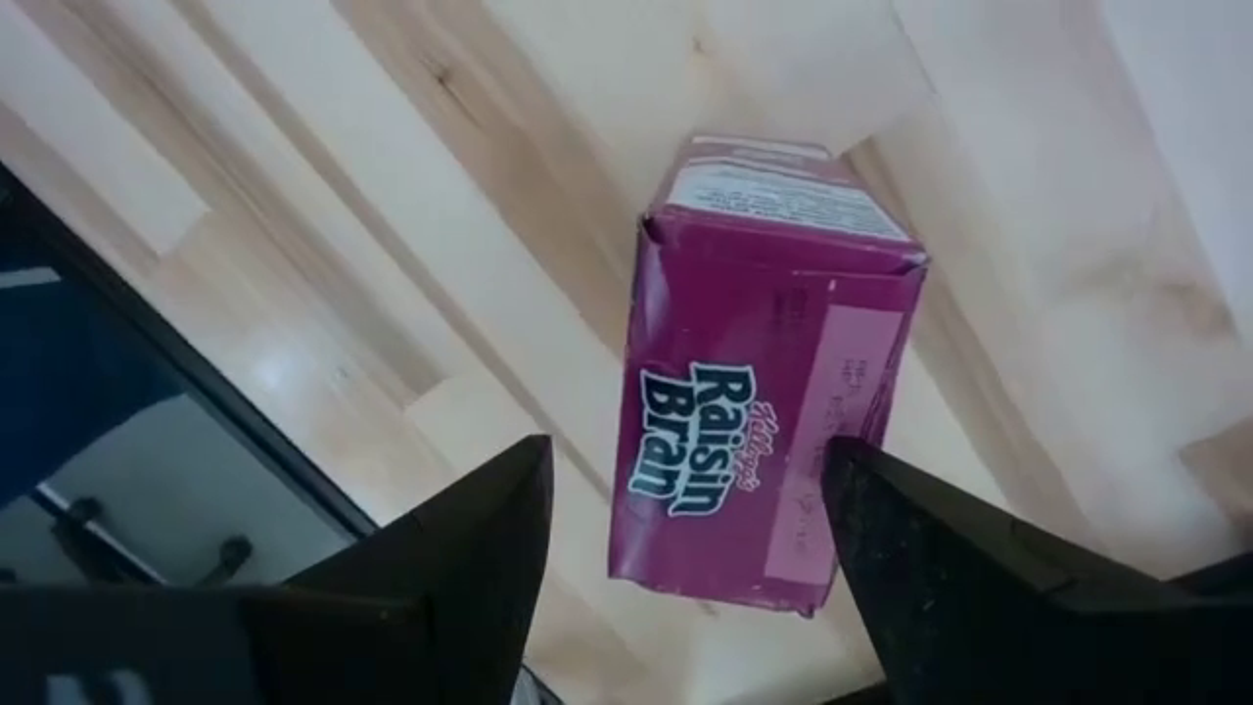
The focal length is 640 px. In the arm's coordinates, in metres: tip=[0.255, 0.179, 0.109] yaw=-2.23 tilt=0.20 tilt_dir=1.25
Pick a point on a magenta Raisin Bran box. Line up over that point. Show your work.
Magenta Raisin Bran box: pixel (754, 392)
Where the gripper would land: (695, 462)
Offset right in the image ≈ 0.010 m
Offset up in the image ≈ 0.014 m
Image right, in the arm's axes = (cos(yaw), sin(yaw)) = (cos(-2.23), sin(-2.23)) = (-0.612, -0.790)
Image up, in the arm's axes = (-sin(yaw), cos(yaw)) = (0.790, -0.612)
Move = offset right × image right + offset up × image up = 0.010 × (-0.612, -0.790) + 0.014 × (0.790, -0.612) = (0.005, -0.016) m
New position = tip + move = (0.255, 0.179) + (0.005, -0.016) = (0.260, 0.163) m
Distance to move = √(0.005² + (-0.016)²) = 0.017 m
Lined up to begin with (within 0.02 m)? 0.017 < 0.02, so yes
